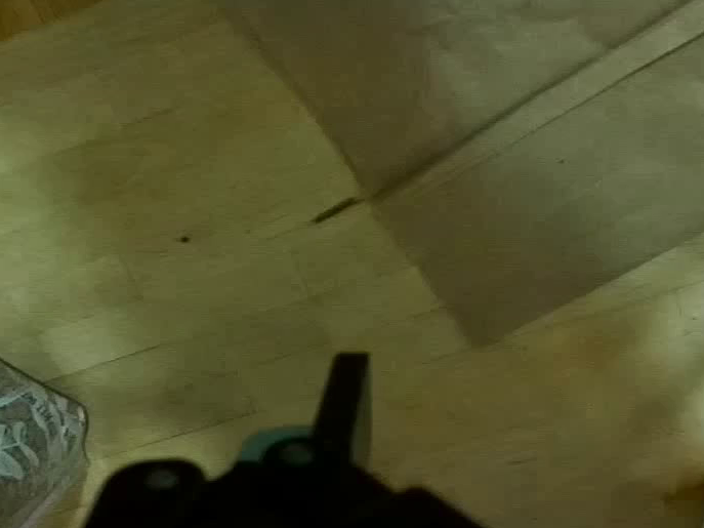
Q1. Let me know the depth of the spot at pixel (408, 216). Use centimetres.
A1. Approximately 30.4 centimetres

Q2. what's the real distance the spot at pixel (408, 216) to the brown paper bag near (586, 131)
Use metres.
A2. Approximately 0.077 metres

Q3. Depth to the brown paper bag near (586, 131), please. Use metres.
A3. Approximately 0.283 metres

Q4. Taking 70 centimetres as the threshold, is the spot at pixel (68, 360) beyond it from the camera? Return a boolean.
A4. False

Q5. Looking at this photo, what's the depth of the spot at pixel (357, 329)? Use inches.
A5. Approximately 12.9 inches

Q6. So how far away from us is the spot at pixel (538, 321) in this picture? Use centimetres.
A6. Approximately 31.7 centimetres

